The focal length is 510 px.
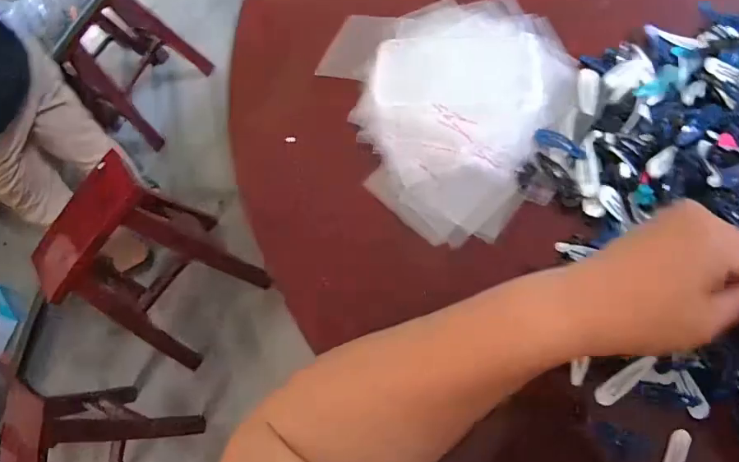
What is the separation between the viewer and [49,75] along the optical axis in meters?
1.020

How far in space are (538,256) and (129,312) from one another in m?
1.068

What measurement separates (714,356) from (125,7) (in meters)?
1.797

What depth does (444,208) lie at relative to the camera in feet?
1.214

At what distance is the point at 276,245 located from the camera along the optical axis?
1.348 feet

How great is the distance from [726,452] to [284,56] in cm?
50.0

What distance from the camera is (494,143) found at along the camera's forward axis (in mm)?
369

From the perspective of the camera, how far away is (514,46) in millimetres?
393

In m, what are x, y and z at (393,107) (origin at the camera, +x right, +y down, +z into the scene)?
(0.018, -0.099, 0.401)

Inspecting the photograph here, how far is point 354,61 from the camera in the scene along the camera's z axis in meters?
0.432

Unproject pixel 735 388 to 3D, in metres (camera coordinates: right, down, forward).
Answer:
(0.233, 0.110, 0.257)

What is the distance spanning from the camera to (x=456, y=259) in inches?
14.20

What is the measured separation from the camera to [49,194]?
3.749ft

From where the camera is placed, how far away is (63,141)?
1067mm

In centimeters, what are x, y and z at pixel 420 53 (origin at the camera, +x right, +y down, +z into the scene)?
(3.9, -15.0, 40.9)
